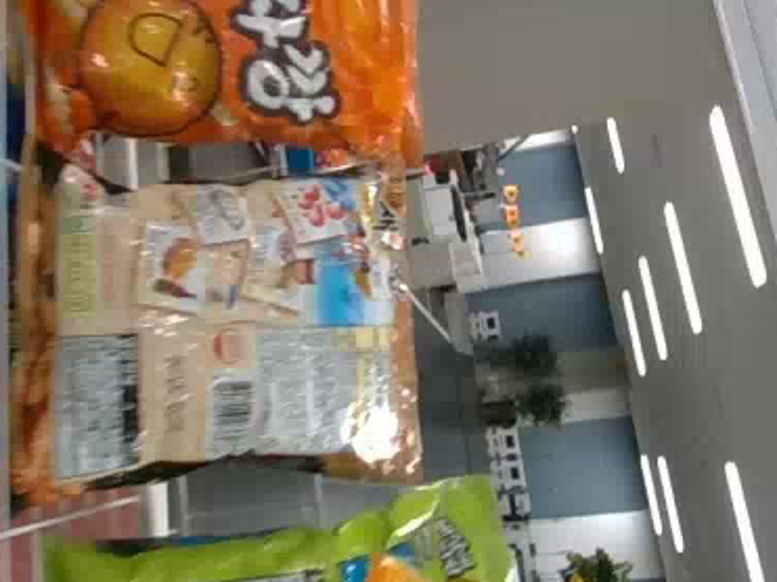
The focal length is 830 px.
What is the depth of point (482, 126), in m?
2.14
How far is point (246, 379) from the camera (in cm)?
37.3
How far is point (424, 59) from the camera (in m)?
1.86
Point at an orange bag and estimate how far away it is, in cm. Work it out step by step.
Position in the image: (202, 13)
Edges: (27, 2), (416, 16)
Size in pixels = √((416 - 27)² + (16 - 2)²) = 389 px
True size ≈ 21.2 cm
Depth = focal length × true size / size in pixels = 830 × 21.2 / 389 = 45.2 cm
